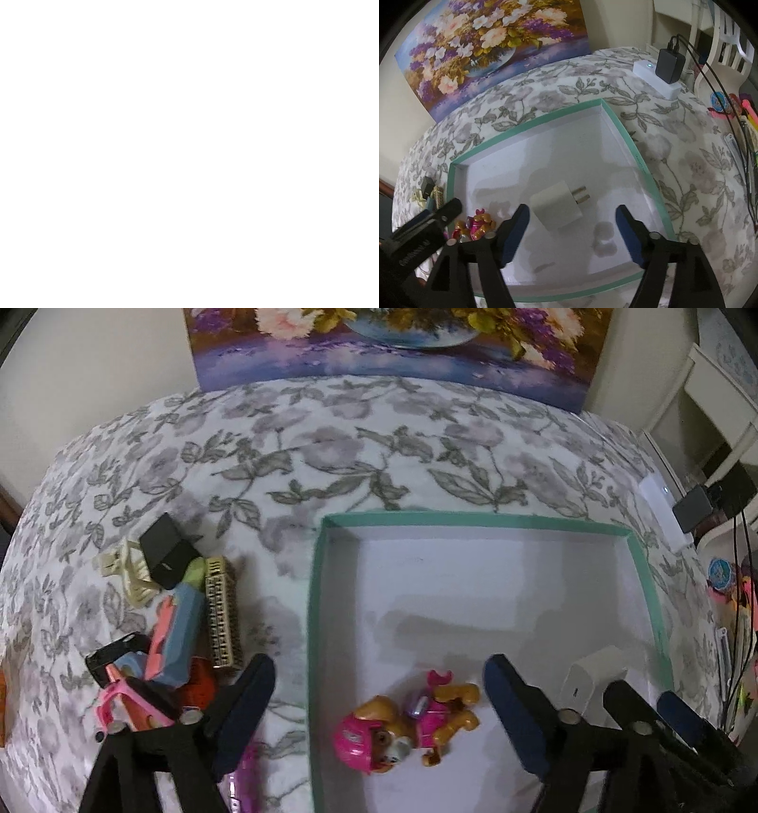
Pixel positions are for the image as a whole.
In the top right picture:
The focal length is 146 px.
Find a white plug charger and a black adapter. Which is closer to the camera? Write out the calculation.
White plug charger: pixel (557, 206), depth ≈ 14.1 cm
Black adapter: pixel (669, 66), depth ≈ 17.3 cm
Compare the depths: 14.1 < 17.3
Closer to the camera: white plug charger
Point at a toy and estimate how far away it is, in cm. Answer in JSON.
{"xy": [478, 227], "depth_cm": 15.2}
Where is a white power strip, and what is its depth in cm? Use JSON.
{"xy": [644, 69], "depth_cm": 23.2}
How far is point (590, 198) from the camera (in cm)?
17.3
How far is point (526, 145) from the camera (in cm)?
22.0
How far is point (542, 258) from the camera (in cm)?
15.1
